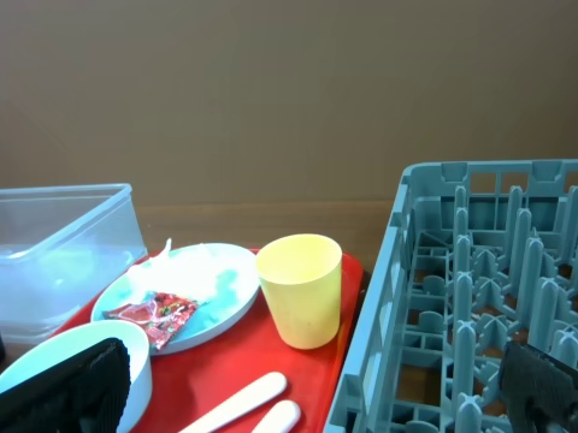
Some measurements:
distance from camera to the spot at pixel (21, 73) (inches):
27.6
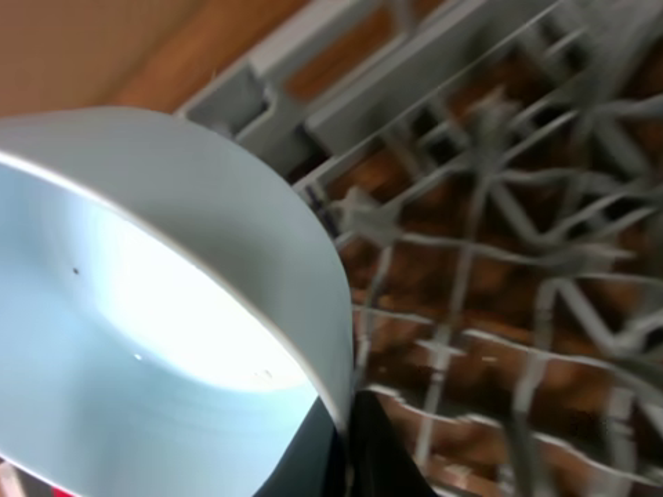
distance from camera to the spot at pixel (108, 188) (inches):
2.7
